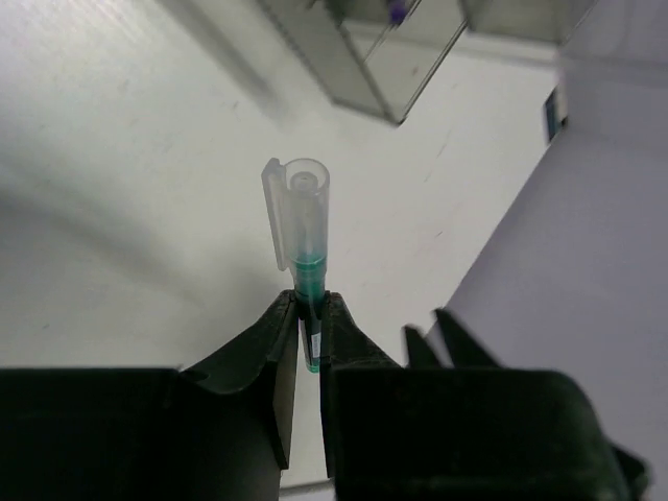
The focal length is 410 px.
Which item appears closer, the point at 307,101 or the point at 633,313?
the point at 307,101

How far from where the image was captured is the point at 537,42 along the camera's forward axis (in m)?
0.198

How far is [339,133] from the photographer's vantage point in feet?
1.123

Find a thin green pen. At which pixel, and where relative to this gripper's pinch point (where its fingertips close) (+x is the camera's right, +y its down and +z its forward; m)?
[303,224], offset (-0.001, -0.025, -0.038)

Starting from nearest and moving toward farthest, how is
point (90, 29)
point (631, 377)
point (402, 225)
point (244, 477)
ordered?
point (244, 477)
point (90, 29)
point (402, 225)
point (631, 377)

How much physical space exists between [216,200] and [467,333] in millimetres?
188

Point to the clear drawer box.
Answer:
(386, 52)

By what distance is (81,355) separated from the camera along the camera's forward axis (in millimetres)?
272

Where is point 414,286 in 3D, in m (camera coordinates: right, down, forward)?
(0.122, 0.044, 0.564)

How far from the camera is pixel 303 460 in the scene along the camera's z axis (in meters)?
0.569

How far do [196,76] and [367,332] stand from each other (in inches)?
14.92

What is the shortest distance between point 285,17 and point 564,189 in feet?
2.182

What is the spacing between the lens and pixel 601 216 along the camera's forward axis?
0.651 metres

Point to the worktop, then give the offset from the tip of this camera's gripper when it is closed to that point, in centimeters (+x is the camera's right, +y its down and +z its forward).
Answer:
(125,157), offset (-11.1, -7.3, 8.6)

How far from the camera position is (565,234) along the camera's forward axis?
0.669 metres

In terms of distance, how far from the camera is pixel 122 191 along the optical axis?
9.56 inches

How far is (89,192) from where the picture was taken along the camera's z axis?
231 mm

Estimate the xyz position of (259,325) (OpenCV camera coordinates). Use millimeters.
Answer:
(-17, 18, 107)

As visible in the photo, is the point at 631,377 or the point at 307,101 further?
the point at 631,377

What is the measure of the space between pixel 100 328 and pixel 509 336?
592 mm
